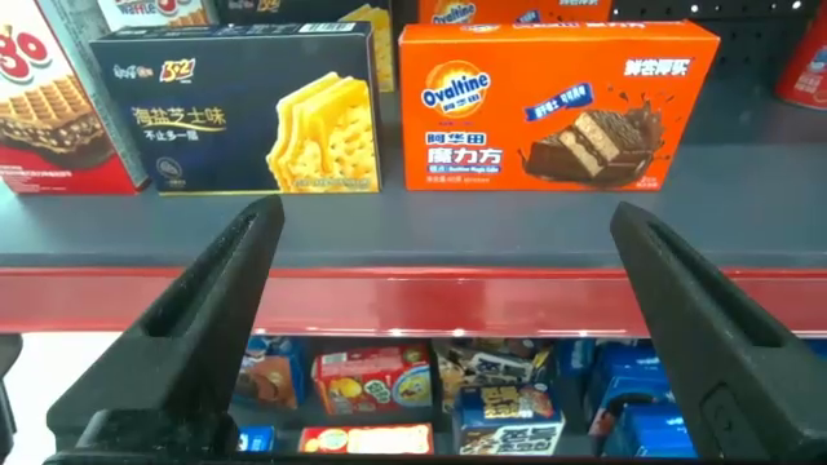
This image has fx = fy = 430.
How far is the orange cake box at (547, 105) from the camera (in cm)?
25.9
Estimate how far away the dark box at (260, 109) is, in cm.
27.5
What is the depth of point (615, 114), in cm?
25.7
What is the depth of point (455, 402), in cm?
46.1
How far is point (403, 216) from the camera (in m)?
0.277
